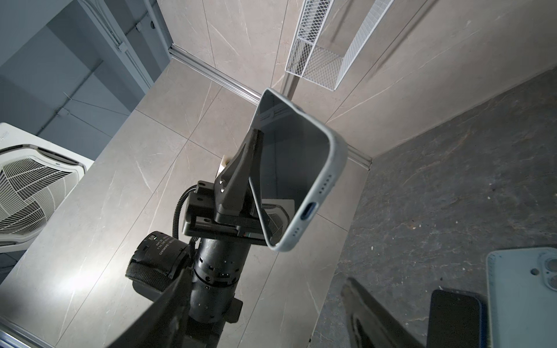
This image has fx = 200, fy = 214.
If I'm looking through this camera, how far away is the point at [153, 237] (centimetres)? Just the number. 23.2
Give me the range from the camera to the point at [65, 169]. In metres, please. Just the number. 1.818
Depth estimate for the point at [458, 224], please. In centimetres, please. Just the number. 34.4
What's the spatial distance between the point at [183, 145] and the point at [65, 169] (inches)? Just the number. 73.7
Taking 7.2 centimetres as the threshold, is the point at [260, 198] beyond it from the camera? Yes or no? yes
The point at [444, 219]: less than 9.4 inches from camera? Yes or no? no
